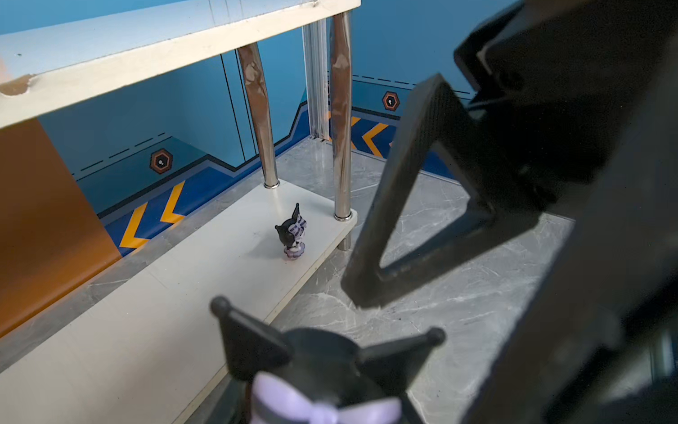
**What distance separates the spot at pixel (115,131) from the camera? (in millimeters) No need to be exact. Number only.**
469

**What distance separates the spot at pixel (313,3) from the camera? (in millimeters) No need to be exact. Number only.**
263

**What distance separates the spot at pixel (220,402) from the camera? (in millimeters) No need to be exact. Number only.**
74

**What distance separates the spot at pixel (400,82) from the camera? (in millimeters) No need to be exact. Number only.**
715

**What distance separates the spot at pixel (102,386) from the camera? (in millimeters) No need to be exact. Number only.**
296

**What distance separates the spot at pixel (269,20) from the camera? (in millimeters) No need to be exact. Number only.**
228

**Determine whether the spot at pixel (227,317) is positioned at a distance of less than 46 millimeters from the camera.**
no

